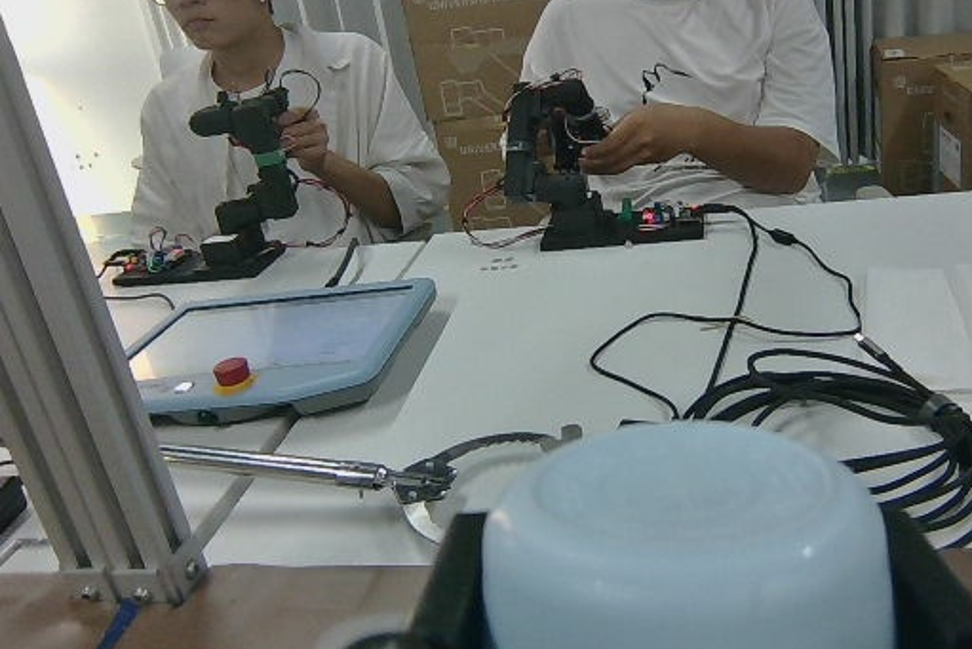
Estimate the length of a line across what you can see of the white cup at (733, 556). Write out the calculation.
Actual size ~ 5.5 cm
Edges: (484, 556), (885, 556)
Apparent size = 885 - 484 = 401 px
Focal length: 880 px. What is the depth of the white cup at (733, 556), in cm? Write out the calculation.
Depth = focal length * actual size / apparent size = 880 * 5.5 / 401 = 12.1 cm
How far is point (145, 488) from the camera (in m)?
0.446
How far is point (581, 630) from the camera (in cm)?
10.8
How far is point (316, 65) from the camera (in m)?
1.431
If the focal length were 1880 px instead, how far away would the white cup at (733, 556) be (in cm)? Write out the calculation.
Depth = focal length * actual size / apparent size = 1880 * 5.5 / 401 = 25.8 cm
